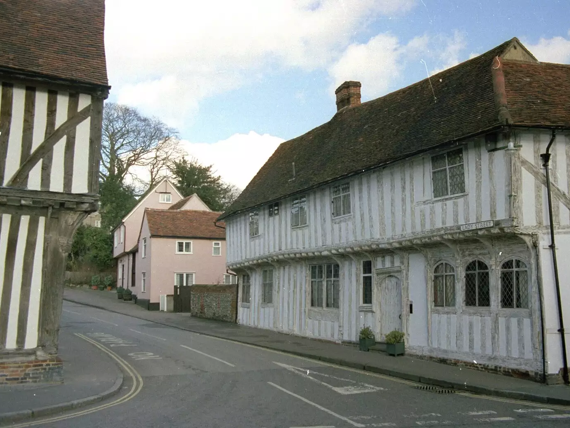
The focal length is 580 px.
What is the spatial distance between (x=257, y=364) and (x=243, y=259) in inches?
454

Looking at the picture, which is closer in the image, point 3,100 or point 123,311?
point 3,100

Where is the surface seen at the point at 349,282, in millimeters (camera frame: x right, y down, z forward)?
(2128, 2284, 19229)

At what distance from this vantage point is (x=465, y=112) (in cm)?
1489

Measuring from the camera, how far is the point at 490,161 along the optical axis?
1361cm

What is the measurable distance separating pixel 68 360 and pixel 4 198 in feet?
17.6

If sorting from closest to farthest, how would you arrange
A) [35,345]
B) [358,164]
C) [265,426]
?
[265,426] < [35,345] < [358,164]

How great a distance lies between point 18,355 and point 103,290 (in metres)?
40.7

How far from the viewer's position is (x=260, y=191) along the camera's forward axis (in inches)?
1014

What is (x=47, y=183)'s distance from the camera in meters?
11.9

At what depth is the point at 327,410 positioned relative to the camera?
9.44 meters

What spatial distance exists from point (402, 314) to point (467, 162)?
4.94 m

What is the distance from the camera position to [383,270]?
1755 centimetres

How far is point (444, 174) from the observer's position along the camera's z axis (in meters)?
15.0

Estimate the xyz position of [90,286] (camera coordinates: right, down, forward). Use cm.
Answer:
(-1736, 648, 5203)

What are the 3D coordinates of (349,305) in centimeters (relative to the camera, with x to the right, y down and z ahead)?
(214, 303, 1914)

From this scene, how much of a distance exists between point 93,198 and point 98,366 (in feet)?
14.9

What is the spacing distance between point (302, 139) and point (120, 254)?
28130 mm

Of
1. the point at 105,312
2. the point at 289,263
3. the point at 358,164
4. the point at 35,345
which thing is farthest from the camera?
the point at 105,312

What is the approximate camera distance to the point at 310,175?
70.0 feet

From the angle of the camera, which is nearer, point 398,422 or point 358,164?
point 398,422

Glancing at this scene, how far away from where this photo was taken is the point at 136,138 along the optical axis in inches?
2005

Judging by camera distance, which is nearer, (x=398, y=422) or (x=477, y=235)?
(x=398, y=422)
